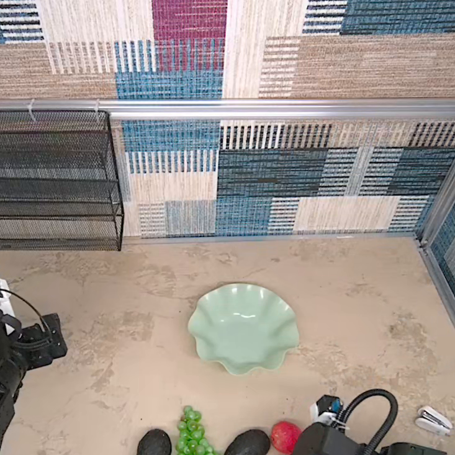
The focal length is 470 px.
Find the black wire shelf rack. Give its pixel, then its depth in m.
(25, 180), 1.125 m
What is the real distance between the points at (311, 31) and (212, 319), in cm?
59.7
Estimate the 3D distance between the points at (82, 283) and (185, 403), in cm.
40.9
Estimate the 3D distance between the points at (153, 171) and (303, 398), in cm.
61.3
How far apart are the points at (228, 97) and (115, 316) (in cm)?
53.5
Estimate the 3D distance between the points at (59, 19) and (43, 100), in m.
0.170
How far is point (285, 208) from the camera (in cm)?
121.6
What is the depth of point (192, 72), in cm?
92.9
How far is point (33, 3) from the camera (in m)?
0.820
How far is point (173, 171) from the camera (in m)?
1.119
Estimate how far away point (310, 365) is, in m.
0.998
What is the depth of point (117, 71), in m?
0.919
